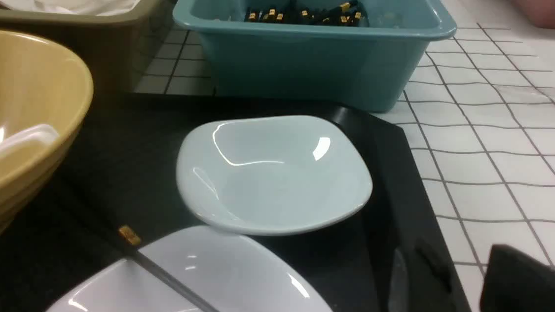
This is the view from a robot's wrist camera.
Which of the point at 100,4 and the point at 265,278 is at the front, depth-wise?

It looks like the point at 265,278 is nearer.

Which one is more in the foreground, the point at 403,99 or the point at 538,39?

The point at 403,99 is in front.

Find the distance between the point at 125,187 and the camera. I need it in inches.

Approximately 13.2 in.

